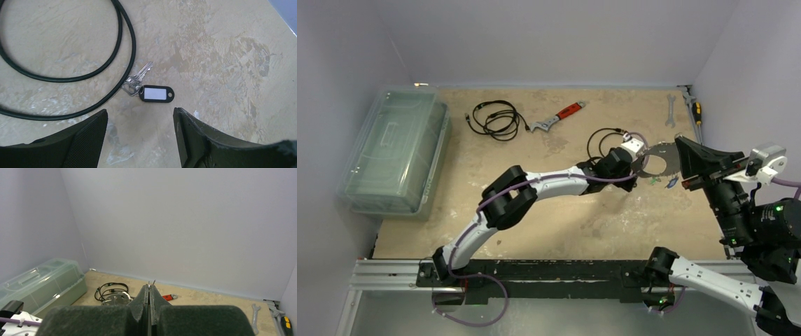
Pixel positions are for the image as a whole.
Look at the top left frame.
<question>the depth at the black plastic tag @ (x=156, y=94)? Measure in cm. Answer in JSON.</question>
<answer>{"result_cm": 19.4}</answer>
<question>Can you tell how far point (x=32, y=43) is from the camera? Measure in cm. Answer in JSON.</question>
<answer>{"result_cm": 17.3}</answer>
<question>camera to point (x=159, y=153) distance pls
Measure in cm. Answer in JSON.</question>
<answer>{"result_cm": 19.1}</answer>
<question>How much distance separates the camera from point (x=240, y=45)? Measure in cm. Answer in JSON.</question>
<answer>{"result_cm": 24.2}</answer>
<question>Point (x=77, y=87) is how far from the camera? Measure in cm. Answer in JSON.</question>
<answer>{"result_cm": 17.8}</answer>
